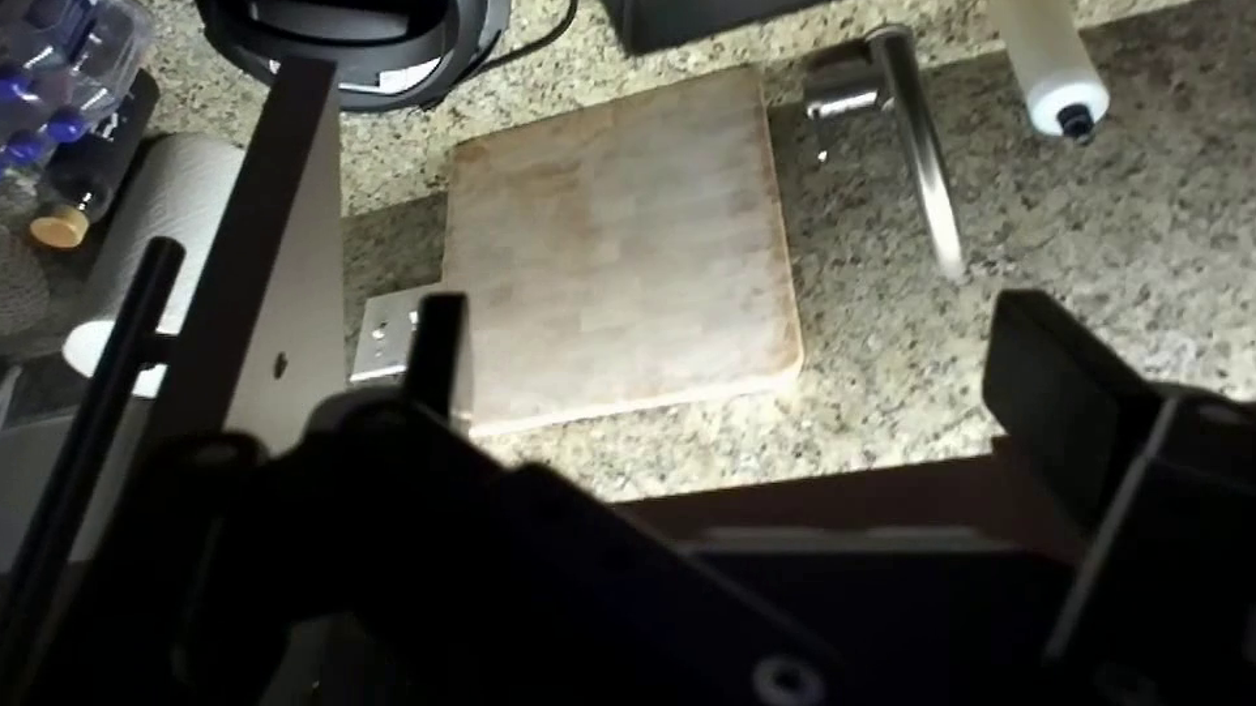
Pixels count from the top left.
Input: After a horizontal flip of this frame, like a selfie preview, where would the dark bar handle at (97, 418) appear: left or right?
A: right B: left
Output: A: right
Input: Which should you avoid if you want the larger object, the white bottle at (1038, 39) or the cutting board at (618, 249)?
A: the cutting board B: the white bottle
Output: B: the white bottle
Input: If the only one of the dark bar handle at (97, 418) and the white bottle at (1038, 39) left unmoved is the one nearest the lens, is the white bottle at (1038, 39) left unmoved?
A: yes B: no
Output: B: no
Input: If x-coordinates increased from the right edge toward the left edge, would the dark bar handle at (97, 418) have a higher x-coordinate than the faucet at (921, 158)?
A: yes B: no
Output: A: yes
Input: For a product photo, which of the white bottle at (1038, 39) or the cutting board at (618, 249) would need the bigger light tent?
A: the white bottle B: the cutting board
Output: B: the cutting board
